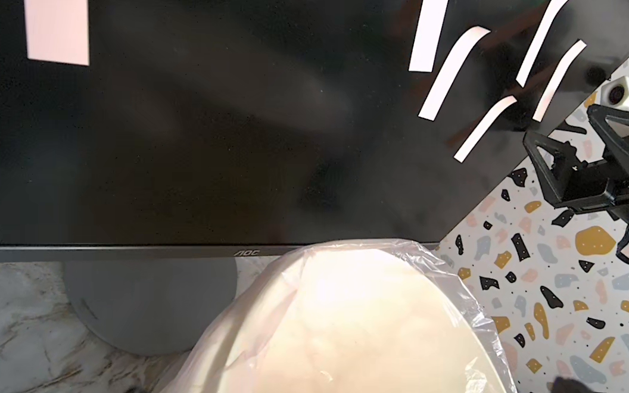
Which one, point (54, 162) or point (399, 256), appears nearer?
point (54, 162)

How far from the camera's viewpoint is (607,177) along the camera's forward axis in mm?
371

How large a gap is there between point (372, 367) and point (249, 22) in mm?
312

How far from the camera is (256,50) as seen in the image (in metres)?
0.219

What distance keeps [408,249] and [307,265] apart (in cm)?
9.8

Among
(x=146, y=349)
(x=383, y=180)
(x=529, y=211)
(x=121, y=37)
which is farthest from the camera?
(x=529, y=211)

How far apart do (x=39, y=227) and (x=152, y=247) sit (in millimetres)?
71

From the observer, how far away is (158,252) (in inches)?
12.53

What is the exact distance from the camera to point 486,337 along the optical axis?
32.0 centimetres

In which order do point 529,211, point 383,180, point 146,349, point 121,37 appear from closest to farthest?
point 121,37 < point 383,180 < point 146,349 < point 529,211

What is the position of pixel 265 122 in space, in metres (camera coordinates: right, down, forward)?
(-0.030, -0.045, 0.261)

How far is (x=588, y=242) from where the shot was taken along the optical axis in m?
0.691

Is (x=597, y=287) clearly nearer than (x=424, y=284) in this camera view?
No

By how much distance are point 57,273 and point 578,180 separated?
563 millimetres

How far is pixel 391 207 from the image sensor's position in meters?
0.416

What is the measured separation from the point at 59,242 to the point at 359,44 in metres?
0.222

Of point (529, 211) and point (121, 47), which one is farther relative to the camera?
point (529, 211)

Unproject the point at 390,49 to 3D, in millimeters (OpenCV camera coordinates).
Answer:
(50, -90, 253)

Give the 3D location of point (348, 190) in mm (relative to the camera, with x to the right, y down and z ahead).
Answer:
(32, -6, 360)

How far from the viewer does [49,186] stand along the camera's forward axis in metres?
0.239

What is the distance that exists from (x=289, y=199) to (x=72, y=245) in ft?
0.489

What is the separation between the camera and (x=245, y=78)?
0.230 meters

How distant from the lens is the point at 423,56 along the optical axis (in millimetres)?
269
